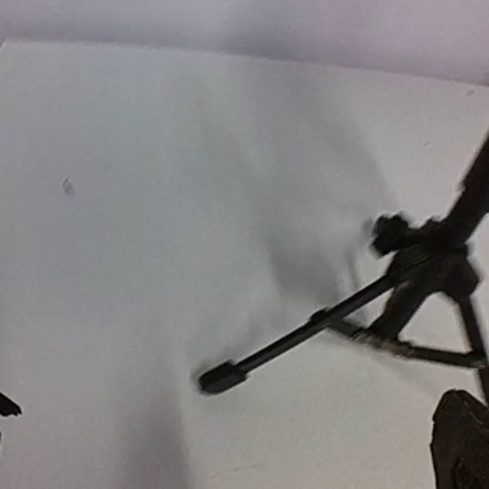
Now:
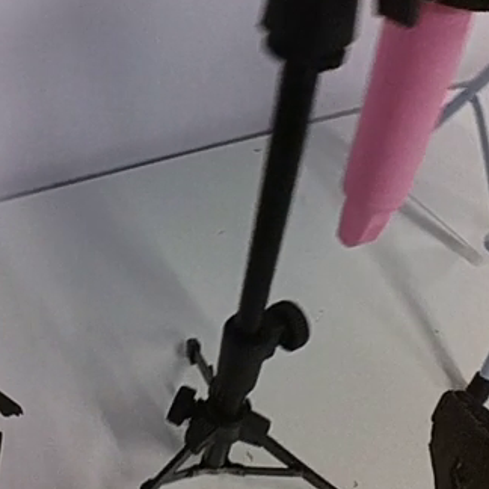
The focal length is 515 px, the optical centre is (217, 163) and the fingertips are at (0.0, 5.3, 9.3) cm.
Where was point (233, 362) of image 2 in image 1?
[488, 167]
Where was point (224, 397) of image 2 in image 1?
[451, 223]
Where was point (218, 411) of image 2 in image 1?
[437, 239]
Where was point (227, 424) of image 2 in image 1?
[449, 255]
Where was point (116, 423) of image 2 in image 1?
[282, 270]
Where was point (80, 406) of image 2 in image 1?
[249, 242]
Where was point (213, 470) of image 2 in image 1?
[380, 341]
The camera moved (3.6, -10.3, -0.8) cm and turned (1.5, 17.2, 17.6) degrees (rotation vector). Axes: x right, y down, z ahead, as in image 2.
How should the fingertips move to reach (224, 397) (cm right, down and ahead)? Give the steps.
Same point in image 1: (451, 223)
Lens distortion: too large to triangulate
Depth ≈ 21.7 cm
Right of the camera ≈ 0.3 cm
Down from the camera ≈ 10.6 cm
From the fingertips = (right, down, depth) - fingertips = (0.3, 10.6, 21.7) - (0.0, 5.3, 9.3) = (0.3, 5.3, 12.4) cm
Is that point where the fingertips would close? no
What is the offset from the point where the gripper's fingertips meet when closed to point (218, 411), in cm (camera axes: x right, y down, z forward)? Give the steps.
Same point in image 1: (437, 239)
Lens distortion: too large to triangulate
Depth ≈ 22.6 cm
Right of the camera ≈ 0.0 cm
Down from the camera ≈ 11.8 cm
From the fingertips = (right, down, depth) - fingertips = (0.0, 11.8, 22.6) - (0.0, 5.3, 9.3) = (0.0, 6.5, 13.3) cm
Is that point where the fingertips would close? no
